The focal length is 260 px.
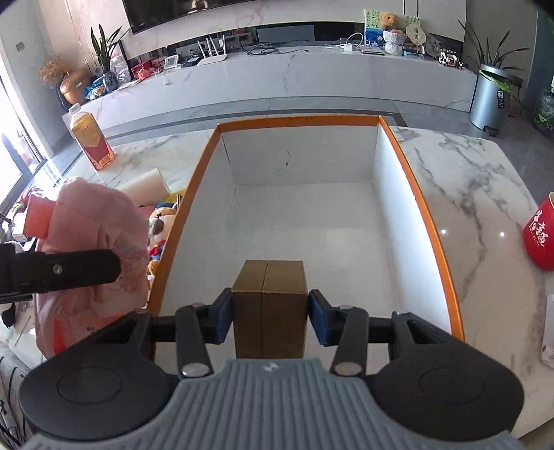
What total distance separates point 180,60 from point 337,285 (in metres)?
2.04

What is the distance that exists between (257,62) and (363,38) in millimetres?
763

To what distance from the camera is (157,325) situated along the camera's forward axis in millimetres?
81

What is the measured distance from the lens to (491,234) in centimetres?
28.7

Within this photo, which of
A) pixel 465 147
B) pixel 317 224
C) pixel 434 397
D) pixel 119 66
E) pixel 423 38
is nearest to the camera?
pixel 434 397

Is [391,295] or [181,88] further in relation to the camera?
[181,88]

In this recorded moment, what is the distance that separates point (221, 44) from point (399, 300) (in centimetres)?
189.1

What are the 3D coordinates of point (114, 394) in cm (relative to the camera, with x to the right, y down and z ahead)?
(-3.6, 3.6, 4.1)

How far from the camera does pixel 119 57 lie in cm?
147.5

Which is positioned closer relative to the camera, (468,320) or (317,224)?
(468,320)

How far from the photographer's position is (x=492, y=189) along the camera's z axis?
34.0 centimetres

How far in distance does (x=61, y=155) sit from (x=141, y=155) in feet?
7.19

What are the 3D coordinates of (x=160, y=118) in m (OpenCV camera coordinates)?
(-0.854, -0.857, 1.673)

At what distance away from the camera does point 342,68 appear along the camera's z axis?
4.289ft

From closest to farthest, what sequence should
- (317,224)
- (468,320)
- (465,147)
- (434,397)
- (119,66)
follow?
(434,397), (468,320), (317,224), (465,147), (119,66)

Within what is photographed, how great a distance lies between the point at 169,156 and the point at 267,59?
49.40 inches

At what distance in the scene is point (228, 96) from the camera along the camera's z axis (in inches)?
62.23

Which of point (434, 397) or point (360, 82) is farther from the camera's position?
point (360, 82)

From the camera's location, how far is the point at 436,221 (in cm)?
31.7

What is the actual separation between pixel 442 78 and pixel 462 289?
5.475 ft

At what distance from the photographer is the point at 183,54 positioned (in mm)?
1537

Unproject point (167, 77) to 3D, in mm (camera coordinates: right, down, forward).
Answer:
(-760, -1099, 1480)

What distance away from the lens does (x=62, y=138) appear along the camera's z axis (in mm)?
1864
